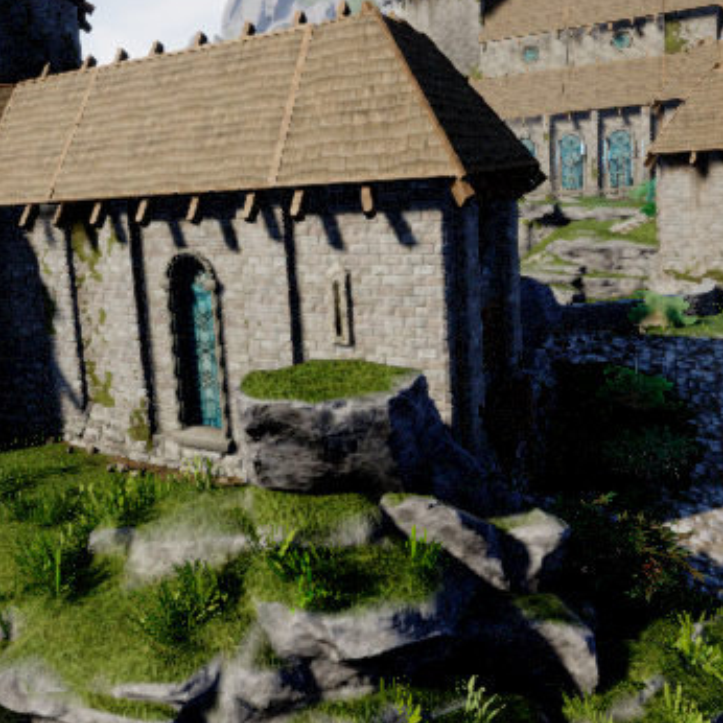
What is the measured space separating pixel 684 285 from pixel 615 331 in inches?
291

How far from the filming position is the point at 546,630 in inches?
405

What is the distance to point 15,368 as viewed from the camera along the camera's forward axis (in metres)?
16.7

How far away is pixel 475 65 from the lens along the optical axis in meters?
49.6

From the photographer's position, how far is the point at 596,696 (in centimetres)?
1045

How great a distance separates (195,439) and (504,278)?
25.7 ft

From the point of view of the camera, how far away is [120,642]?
8.51 metres

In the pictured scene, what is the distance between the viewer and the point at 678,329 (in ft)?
79.5

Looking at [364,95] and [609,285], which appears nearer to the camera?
[364,95]

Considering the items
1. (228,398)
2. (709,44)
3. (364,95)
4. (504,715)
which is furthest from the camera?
(709,44)

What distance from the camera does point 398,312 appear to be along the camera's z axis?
12.2 metres

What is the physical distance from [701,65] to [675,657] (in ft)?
129

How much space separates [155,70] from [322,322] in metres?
7.26

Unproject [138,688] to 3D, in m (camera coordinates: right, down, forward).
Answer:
(-2.60, 3.67, 8.07)

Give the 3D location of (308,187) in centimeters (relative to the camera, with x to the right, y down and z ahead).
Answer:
(-97, -315, 1160)

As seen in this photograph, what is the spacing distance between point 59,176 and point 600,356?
54.7 ft

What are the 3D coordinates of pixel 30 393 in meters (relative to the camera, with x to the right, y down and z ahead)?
(-8.47, 0.80, 16.44)

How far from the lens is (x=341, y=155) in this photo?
11492 mm

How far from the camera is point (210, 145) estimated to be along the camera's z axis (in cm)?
1279

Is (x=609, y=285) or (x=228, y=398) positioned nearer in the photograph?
(x=228, y=398)

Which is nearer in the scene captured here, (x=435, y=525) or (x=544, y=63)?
(x=435, y=525)

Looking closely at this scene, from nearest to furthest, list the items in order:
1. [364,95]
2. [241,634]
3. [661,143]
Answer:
1. [241,634]
2. [364,95]
3. [661,143]

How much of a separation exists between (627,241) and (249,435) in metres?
29.3
